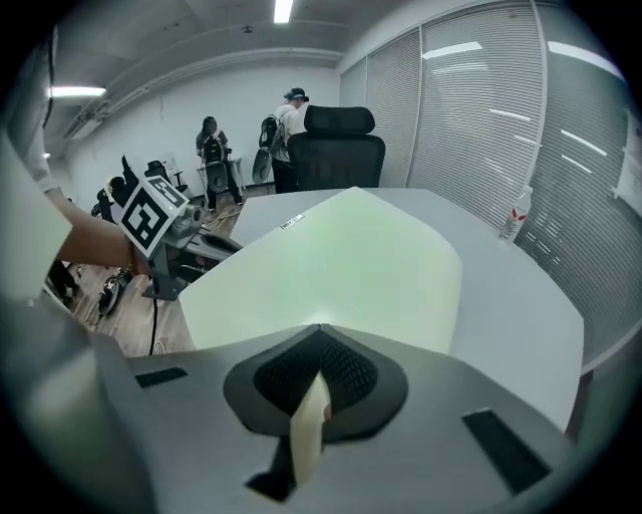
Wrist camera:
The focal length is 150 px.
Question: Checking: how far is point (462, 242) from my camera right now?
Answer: 35.4 centimetres.

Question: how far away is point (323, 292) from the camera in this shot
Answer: 13.5 centimetres.

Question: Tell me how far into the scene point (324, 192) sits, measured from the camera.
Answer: 61.7 centimetres.

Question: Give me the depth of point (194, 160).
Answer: 236.3 centimetres.

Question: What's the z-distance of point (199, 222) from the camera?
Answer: 19.7 centimetres.

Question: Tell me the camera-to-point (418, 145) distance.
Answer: 112.3 centimetres.

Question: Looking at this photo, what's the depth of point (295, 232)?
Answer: 16.5 centimetres.

